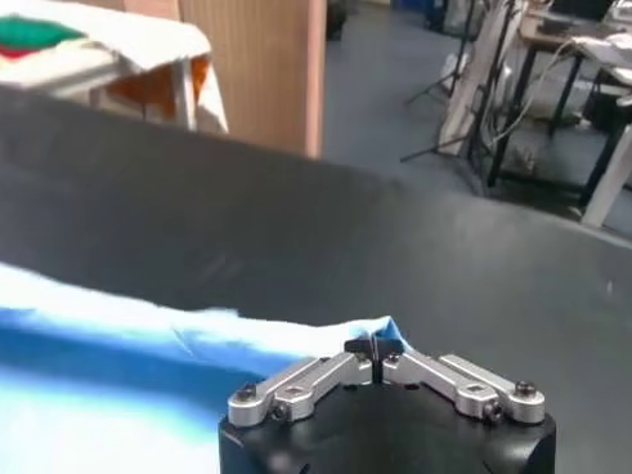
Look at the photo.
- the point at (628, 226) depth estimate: 79.5 inches
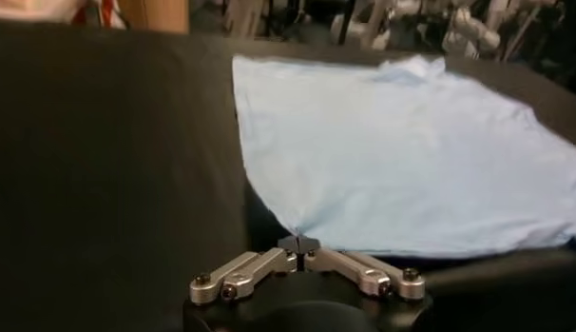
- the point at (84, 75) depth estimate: 17.5 inches
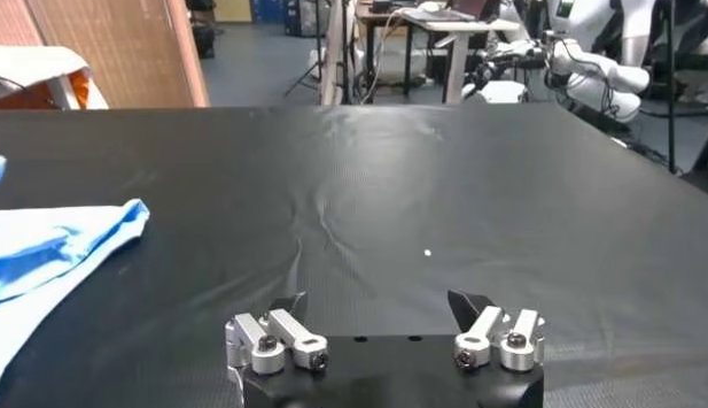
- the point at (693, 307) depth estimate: 10.5 inches
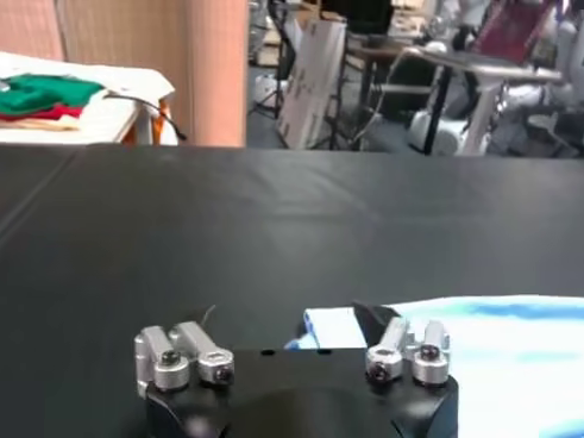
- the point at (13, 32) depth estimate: 57.2 inches
